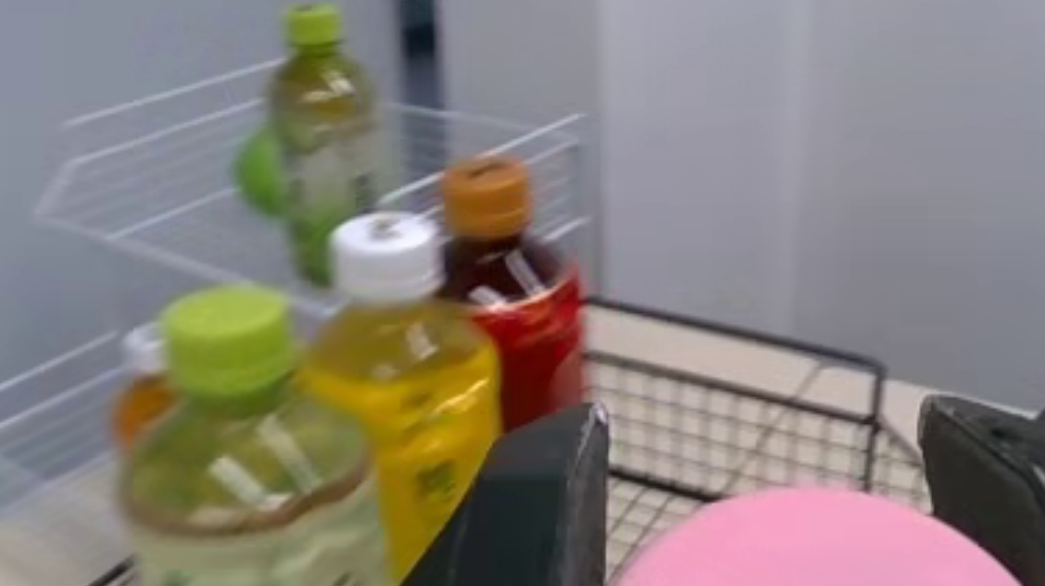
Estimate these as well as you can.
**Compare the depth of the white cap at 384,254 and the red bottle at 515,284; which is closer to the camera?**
That would be the white cap.

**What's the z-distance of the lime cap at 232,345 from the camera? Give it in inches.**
About 9.9 inches from the camera.

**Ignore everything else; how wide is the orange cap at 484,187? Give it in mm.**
My estimate is 28 millimeters.

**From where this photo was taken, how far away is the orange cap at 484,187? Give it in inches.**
Looks like 13.8 inches.

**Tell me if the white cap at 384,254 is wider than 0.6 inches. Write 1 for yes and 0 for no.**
1

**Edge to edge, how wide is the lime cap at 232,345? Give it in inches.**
My estimate is 1.1 inches.

